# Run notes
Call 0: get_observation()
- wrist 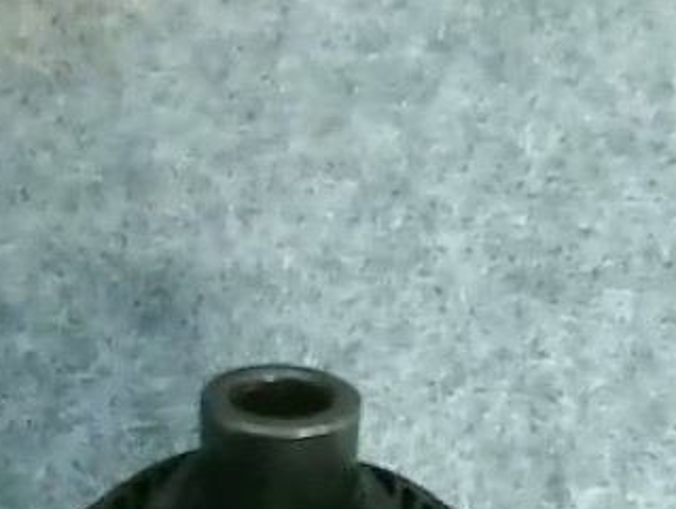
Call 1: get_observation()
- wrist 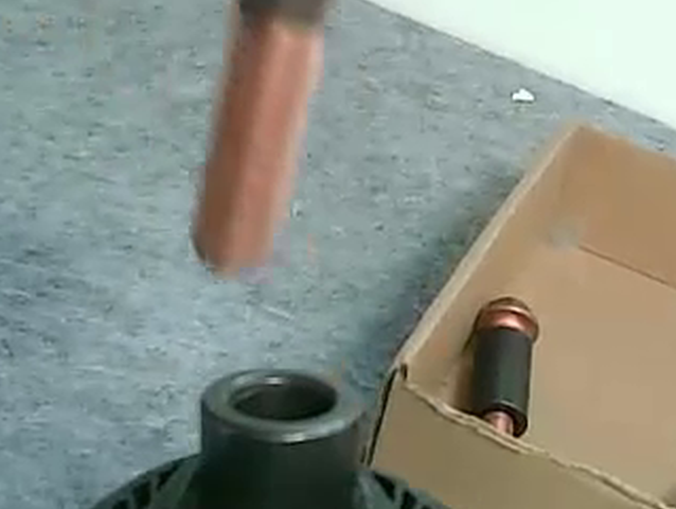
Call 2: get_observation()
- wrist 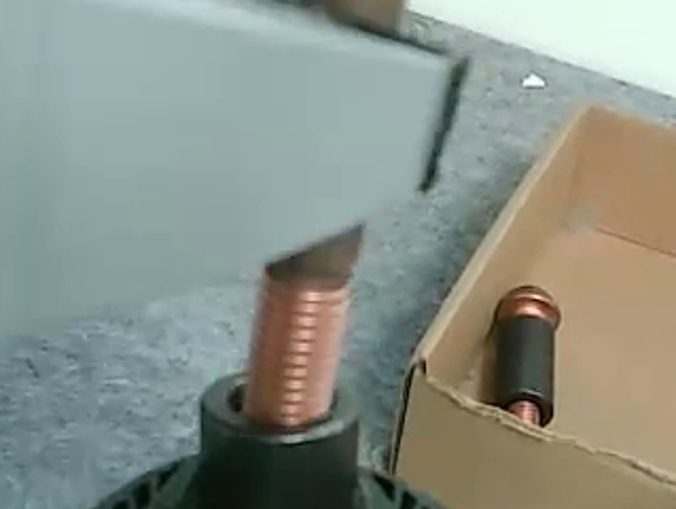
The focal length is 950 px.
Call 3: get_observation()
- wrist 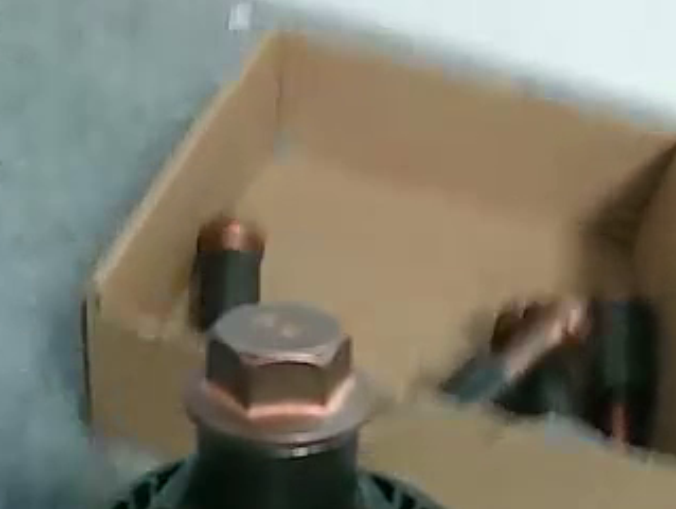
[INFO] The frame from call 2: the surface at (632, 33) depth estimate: 469 millimetres
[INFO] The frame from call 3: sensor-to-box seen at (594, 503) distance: 220 millimetres
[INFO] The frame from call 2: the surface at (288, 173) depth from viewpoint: 72 millimetres
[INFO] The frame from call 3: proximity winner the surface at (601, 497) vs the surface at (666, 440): the surface at (601, 497)
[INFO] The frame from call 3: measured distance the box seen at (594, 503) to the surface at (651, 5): 282 millimetres
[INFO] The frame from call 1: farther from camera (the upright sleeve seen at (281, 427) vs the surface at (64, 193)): the surface at (64, 193)
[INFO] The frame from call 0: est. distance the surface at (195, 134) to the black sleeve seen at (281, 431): 73 millimetres
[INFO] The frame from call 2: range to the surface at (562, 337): 325 millimetres
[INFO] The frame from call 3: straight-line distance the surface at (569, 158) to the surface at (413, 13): 155 millimetres
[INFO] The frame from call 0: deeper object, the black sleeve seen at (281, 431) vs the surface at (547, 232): the surface at (547, 232)
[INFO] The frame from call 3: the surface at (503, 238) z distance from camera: 348 millimetres
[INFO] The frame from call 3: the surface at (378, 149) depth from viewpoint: 356 millimetres
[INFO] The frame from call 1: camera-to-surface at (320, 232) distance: 364 millimetres
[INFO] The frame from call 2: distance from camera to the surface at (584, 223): 374 millimetres
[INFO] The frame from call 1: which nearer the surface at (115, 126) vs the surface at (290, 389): the surface at (290, 389)
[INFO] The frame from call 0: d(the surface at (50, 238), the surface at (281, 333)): 41 millimetres
